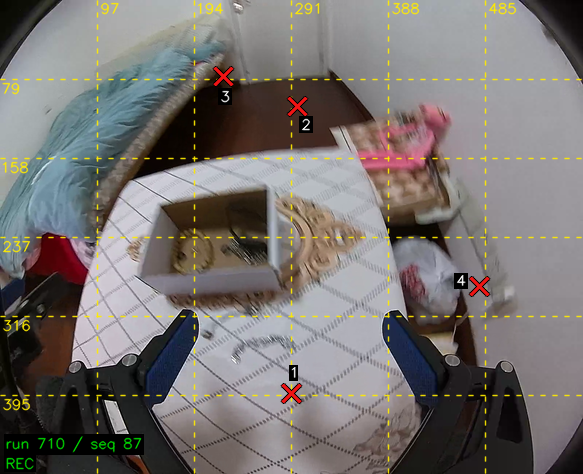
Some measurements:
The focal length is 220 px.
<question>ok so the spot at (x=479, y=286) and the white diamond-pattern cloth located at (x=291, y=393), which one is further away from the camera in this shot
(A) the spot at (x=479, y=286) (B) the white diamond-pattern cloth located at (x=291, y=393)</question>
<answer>A</answer>
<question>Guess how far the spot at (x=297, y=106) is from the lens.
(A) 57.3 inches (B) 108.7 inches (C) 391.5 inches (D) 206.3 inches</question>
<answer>A</answer>
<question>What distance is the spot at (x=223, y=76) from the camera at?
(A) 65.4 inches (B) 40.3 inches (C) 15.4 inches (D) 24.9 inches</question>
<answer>A</answer>
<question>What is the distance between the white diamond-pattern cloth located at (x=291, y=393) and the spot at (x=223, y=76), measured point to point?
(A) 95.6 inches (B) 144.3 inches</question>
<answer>A</answer>
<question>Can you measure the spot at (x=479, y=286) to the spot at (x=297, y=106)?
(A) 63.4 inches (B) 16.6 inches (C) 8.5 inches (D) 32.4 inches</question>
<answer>A</answer>
